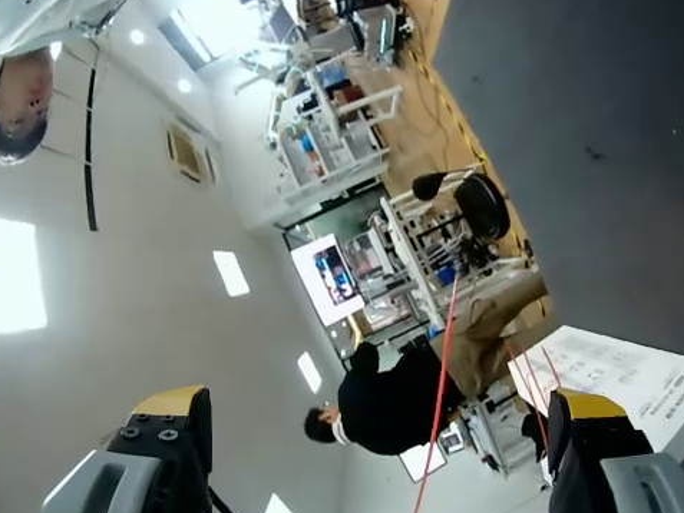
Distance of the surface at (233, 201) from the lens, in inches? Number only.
184.7

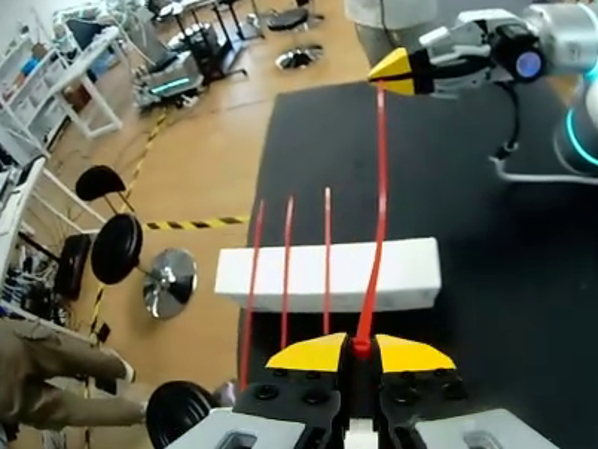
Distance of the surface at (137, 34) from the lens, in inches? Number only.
79.5

